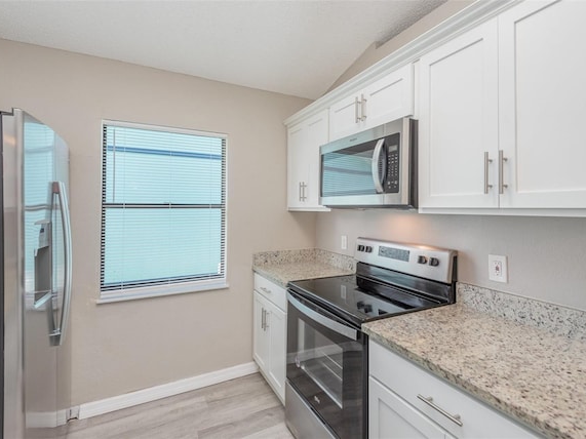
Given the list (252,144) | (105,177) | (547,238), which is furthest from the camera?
(252,144)

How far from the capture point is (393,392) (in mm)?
1175

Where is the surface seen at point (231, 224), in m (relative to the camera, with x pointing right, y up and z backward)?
(-0.52, -0.04, -2.60)

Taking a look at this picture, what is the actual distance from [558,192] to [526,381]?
60 centimetres

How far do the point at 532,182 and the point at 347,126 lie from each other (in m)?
1.15

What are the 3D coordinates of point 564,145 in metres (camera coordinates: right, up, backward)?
(0.88, 0.24, -0.96)

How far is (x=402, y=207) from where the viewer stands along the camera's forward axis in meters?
1.52

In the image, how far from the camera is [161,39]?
205 cm

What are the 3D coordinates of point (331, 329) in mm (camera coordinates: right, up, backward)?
(197, -553, -1519)

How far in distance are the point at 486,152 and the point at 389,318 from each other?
2.67 feet

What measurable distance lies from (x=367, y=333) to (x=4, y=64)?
8.55 feet

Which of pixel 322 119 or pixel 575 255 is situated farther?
pixel 322 119

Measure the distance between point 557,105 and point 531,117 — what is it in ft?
0.26

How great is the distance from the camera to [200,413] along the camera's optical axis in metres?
2.16

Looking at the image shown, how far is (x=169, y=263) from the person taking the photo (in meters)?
2.42

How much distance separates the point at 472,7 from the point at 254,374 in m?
2.83

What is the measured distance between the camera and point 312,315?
169cm

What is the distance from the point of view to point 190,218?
2493mm

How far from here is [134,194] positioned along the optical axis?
2.30 meters

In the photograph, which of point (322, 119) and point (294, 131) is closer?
point (322, 119)

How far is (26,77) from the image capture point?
195 centimetres

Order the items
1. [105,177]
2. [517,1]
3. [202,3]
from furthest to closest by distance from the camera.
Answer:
[105,177] → [202,3] → [517,1]

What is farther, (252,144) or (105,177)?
(252,144)
